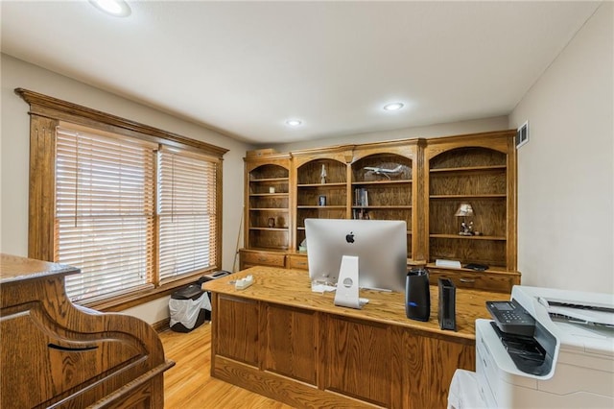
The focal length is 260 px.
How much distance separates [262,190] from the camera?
4.77m

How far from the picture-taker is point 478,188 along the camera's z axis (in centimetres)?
339

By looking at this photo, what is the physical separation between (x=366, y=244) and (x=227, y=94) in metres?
1.96

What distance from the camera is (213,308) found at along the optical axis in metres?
2.20

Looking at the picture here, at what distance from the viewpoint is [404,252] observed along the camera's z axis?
168 centimetres

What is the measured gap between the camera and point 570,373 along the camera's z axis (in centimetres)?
89

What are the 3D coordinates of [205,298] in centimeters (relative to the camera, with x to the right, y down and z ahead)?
(-129, 119, 336)

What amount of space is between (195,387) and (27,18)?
2.77 metres

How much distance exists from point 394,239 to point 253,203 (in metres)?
3.37

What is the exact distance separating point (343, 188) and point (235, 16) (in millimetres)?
2993

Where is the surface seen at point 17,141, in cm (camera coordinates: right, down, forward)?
(-222, -48, 202)

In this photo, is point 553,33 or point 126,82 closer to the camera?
point 553,33

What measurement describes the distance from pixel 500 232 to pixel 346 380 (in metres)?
2.73

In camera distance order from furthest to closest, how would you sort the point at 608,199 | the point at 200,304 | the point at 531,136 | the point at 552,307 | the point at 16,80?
the point at 200,304
the point at 531,136
the point at 16,80
the point at 608,199
the point at 552,307

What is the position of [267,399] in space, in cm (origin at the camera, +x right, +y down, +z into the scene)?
(-30, 147, 199)

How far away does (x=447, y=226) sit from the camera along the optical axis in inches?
139

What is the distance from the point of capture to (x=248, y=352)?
6.82 feet

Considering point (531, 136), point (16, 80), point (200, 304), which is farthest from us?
point (200, 304)

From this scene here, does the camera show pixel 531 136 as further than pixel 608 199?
Yes

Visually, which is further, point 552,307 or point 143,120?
point 143,120

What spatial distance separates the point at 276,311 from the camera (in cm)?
197

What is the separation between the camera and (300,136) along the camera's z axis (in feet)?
13.6

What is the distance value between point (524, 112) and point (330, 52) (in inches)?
83.7
